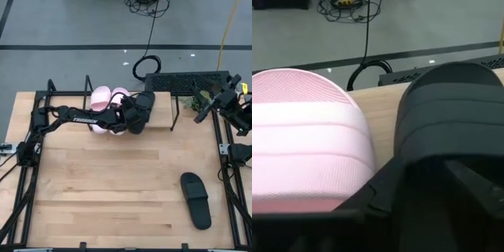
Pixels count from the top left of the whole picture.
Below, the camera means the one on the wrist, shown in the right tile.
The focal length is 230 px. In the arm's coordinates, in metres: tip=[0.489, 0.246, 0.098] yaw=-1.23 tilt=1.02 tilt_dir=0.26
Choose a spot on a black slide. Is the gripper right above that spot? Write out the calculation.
Black slide: pixel (479, 120)
Where the gripper would land: (425, 167)
Offset right in the image ~ 0.029 m
Offset up in the image ~ 0.025 m
Image right, in the arm's axes = (cos(yaw), sin(yaw)) = (cos(-1.23), sin(-1.23)) = (0.334, -0.942)
Image up, in the arm's axes = (-sin(yaw), cos(yaw)) = (0.942, 0.334)
Move = offset right * image right + offset up * image up = 0.029 * (0.334, -0.942) + 0.025 * (0.942, 0.334) = (0.033, -0.019) m
Target = tip + move = (0.489, 0.246) + (0.033, -0.019) = (0.522, 0.227) m
Distance to move = sqrt(0.033**2 + (-0.019)**2) = 0.038 m
Lined up (within 0.02 m)? 0.038 >= 0.02, so no
